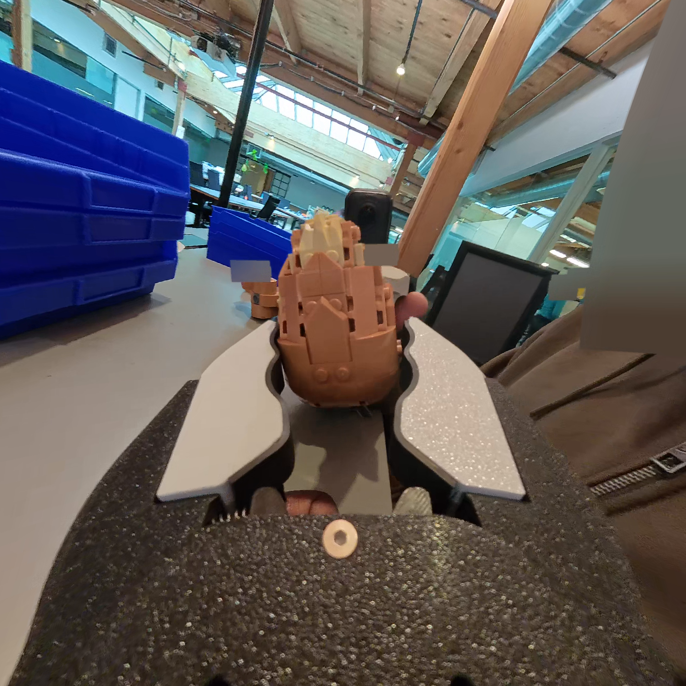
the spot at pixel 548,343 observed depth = 30.6 cm.
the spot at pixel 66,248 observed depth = 21.3 cm.
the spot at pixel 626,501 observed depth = 15.8 cm.
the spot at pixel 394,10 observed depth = 342.4 cm.
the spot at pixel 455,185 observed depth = 151.4 cm.
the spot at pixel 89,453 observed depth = 16.2 cm.
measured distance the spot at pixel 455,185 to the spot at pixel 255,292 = 152.1 cm.
